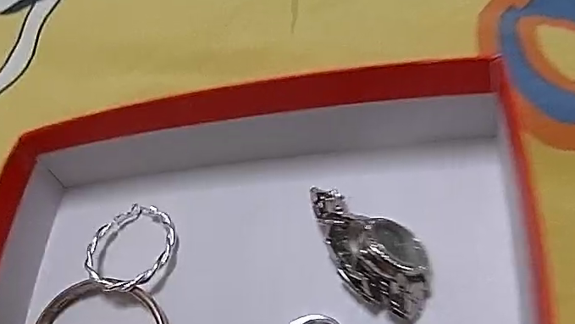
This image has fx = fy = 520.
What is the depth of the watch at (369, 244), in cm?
17.6
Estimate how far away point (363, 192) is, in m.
0.18
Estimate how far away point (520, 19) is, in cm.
22.3
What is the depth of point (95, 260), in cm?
19.8
